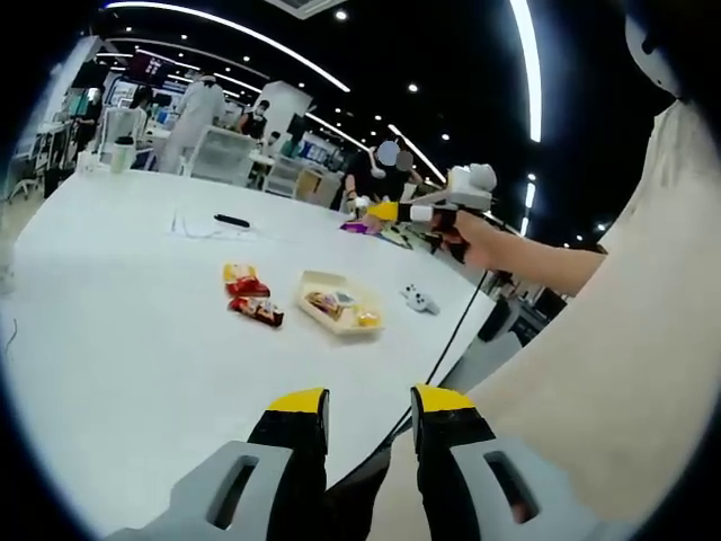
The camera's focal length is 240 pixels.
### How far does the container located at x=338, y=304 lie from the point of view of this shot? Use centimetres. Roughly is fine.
50

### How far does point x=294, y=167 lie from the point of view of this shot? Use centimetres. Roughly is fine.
293

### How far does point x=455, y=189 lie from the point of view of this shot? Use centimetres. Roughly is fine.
31

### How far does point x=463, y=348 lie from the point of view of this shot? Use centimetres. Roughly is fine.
66

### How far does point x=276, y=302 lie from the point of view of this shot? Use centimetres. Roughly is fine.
43

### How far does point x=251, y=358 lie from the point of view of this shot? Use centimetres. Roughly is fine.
29

